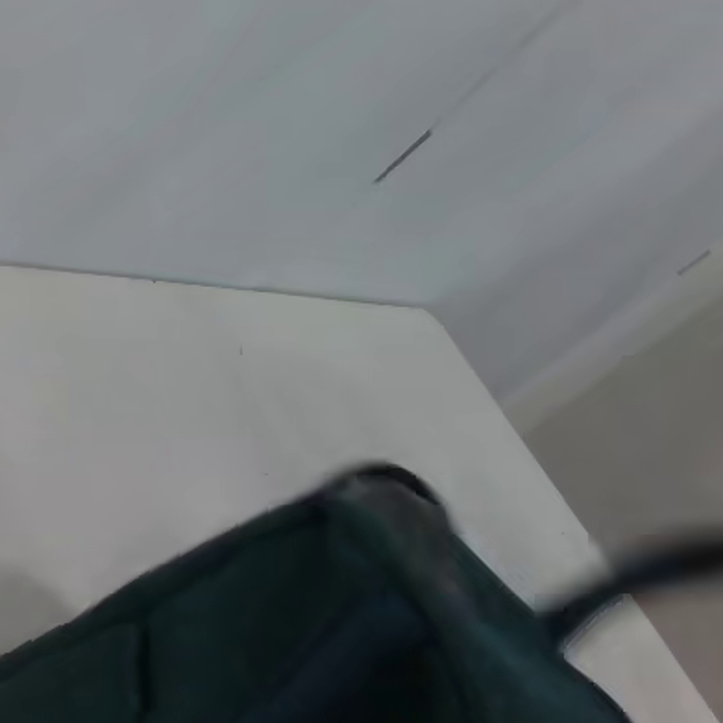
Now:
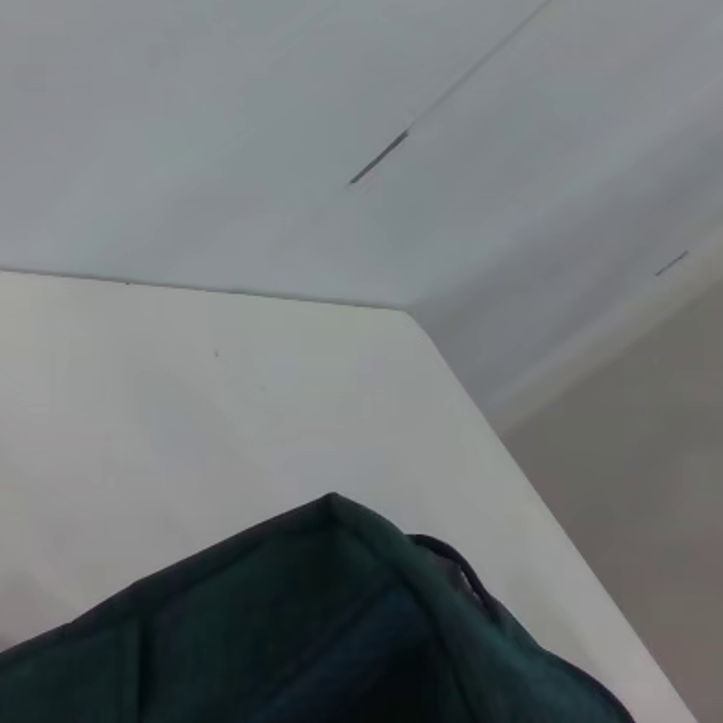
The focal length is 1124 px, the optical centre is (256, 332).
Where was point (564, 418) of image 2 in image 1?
[584, 417]
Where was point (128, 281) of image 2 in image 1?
[152, 278]
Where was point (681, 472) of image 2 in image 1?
[700, 472]
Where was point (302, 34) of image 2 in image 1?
[325, 37]
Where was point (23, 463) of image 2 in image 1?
[49, 454]
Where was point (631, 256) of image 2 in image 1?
[652, 255]
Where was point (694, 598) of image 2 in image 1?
[712, 597]
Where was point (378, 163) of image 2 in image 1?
[398, 163]
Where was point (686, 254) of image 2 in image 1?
[708, 254]
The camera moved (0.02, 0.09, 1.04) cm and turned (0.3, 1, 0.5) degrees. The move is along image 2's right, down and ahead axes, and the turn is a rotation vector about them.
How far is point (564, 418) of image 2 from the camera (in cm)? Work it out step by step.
In image 1: (584, 417)
Lens distortion: small
Without the rotation = (584, 417) rotated by (-0.3, -1, -0.5) degrees = (564, 420)
Disparity in y = 420 - 418 = 2 px, too small to triangulate
Depth by eye ≈ 153.6 cm
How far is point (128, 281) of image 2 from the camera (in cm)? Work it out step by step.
In image 1: (152, 278)
Lens distortion: small
Without the rotation = (152, 278) rotated by (-0.3, -1, -0.5) degrees = (132, 285)
Disparity in x = 132 - 128 = 4 px, too small to triangulate
Depth by eye ≈ 61.5 cm
